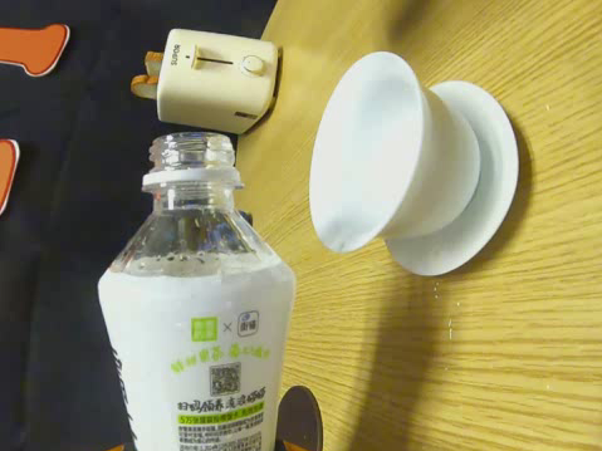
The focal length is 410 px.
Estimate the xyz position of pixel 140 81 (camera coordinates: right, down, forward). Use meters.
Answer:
(-0.236, -0.269, 0.564)

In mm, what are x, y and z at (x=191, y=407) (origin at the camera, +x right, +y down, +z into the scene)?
(-26, 51, 88)

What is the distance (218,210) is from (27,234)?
49.2 cm

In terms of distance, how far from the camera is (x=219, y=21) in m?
0.599

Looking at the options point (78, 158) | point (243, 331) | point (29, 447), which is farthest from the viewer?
point (78, 158)

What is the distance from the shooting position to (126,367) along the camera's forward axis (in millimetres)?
91

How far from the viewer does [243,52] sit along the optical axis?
0.441m

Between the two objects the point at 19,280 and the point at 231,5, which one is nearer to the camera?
the point at 19,280

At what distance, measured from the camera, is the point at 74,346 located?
447mm

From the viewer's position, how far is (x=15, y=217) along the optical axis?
45.1 centimetres

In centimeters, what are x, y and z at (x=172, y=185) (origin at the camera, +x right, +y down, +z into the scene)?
(-3.3, -1.2, 10.0)

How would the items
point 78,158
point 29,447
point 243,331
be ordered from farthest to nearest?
point 78,158 > point 29,447 > point 243,331

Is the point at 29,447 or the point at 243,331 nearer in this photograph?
the point at 243,331

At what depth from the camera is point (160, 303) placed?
0.084 meters

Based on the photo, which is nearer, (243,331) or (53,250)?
(243,331)

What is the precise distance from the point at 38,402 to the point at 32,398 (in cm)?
1.1

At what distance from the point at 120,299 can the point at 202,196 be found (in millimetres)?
37

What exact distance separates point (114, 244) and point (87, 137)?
20.3 centimetres

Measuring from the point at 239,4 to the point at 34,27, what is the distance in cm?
35.3

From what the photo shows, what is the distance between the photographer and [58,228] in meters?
0.477

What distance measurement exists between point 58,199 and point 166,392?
51.3cm

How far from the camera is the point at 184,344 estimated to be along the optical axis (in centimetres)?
8.6

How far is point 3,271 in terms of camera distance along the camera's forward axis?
1.387 ft
